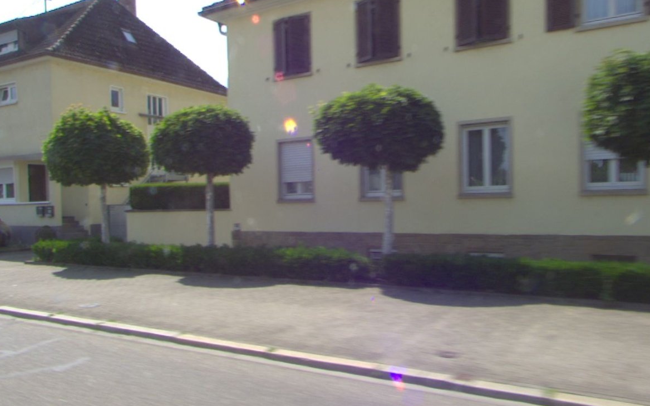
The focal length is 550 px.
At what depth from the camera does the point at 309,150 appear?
14340mm

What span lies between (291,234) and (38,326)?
25.2 feet

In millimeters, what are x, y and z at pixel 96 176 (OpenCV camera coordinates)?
(-5887, -655, 14245)

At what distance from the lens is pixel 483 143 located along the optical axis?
473 inches

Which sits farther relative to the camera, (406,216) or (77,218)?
(77,218)

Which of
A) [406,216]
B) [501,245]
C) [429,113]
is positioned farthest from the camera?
[406,216]

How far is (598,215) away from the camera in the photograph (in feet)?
34.7

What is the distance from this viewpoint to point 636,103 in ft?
24.1

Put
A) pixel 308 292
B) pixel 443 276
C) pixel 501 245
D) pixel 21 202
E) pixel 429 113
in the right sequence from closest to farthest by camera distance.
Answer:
pixel 443 276 → pixel 308 292 → pixel 429 113 → pixel 501 245 → pixel 21 202

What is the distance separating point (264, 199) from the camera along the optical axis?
15.0 m

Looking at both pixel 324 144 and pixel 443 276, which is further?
pixel 324 144

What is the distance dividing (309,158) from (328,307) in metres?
6.87

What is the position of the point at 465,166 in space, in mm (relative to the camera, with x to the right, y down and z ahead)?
(3151, -794, 12188)

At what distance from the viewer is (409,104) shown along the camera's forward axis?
9843mm

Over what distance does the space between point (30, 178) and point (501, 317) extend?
20130 mm

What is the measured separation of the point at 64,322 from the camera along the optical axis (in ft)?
25.1

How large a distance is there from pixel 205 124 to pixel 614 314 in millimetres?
8762

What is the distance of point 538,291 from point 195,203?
11172 mm

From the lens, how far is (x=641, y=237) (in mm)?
10185

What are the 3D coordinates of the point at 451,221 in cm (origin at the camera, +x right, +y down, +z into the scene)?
(285, 41, 1217)

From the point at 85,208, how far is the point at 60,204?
51.6 inches

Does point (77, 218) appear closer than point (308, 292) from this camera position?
No

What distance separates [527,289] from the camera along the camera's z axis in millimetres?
8045
